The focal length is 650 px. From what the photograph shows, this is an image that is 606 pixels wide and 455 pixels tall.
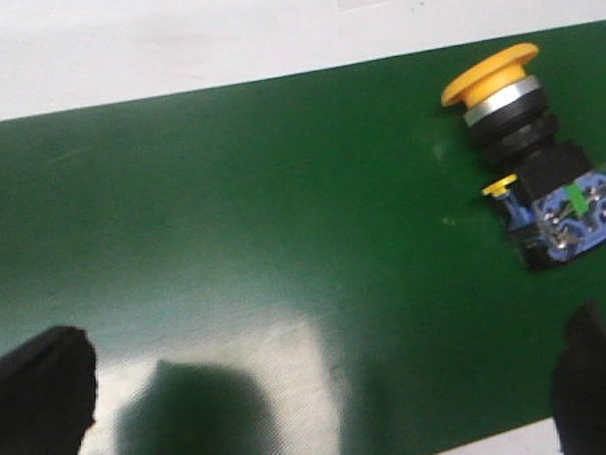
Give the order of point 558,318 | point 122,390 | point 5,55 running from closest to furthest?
point 122,390 < point 558,318 < point 5,55

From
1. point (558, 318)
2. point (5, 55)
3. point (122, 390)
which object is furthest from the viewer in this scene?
point (5, 55)

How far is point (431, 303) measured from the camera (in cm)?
24.1

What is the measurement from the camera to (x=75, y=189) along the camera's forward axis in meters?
0.237

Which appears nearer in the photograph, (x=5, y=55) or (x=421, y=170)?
(x=421, y=170)

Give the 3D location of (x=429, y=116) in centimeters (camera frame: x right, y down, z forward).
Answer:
(5.1, -4.5, 25.9)

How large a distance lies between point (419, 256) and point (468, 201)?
0.100 feet

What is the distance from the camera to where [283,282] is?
23.7cm

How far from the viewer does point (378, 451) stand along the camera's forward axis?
0.227 meters

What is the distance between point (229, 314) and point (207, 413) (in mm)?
34

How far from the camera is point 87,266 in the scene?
0.758 feet

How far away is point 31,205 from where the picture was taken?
23.4cm

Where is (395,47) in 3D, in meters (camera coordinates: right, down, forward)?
(0.049, -0.096, 0.344)

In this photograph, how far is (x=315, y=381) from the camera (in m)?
0.230

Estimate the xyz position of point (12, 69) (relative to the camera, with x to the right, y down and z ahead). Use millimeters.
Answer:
(-136, -74, 315)

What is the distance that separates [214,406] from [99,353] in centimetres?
4.3

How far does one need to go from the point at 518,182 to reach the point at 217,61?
16.7 centimetres

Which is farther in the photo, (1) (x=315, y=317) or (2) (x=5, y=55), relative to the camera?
(2) (x=5, y=55)

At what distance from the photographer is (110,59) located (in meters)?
0.322

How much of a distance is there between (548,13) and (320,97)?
0.590ft

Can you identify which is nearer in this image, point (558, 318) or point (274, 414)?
point (274, 414)

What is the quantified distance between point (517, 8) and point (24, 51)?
0.843 ft

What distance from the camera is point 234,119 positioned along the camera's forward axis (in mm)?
249
